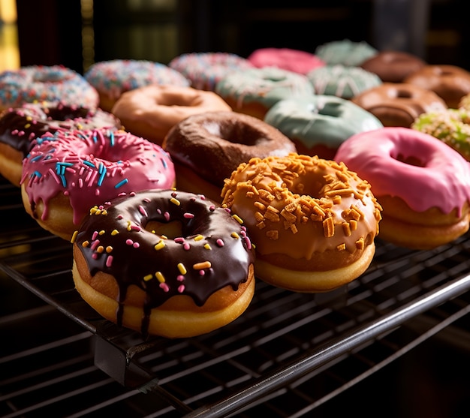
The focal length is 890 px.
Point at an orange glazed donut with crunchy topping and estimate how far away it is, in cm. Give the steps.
Position in the image: (305, 221)
Endpoints: (234, 171), (368, 266)
Apparent size = √((368 - 234)² + (266 - 171)²) = 164 px
Real size ≈ 9.3 cm
Distance from the camera = focal length · real size / apparent size = 890 · 9.3 / 164 = 50.5 cm
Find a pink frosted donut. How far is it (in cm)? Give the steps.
Position in the image: (88, 174)
Endpoints: (22, 192), (166, 153)
Apparent size = √((166 - 22)² + (192 - 153)²) = 149 px
Real size ≈ 8.8 cm
Distance from the camera = focal length · real size / apparent size = 890 · 8.8 / 149 = 52.6 cm
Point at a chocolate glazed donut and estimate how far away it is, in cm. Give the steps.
Position in the image: (222, 143)
Endpoints: (164, 148), (288, 139)
Apparent size = √((288 - 164)² + (148 - 139)²) = 124 px
Real size ≈ 8.1 cm
Distance from the camera = focal length · real size / apparent size = 890 · 8.1 / 124 = 58.1 cm
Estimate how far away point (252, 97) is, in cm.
72.7
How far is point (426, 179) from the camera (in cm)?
55.4
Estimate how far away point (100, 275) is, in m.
0.450
